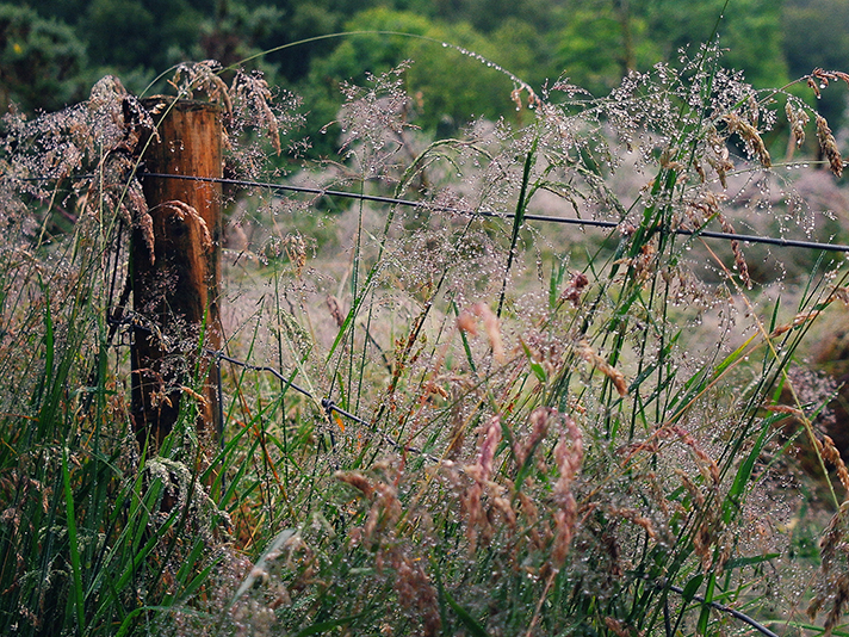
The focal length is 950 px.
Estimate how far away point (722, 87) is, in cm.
179.3
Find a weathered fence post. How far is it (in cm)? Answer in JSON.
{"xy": [179, 272], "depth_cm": 231.1}
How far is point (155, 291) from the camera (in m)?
2.290
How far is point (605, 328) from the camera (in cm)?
169.9
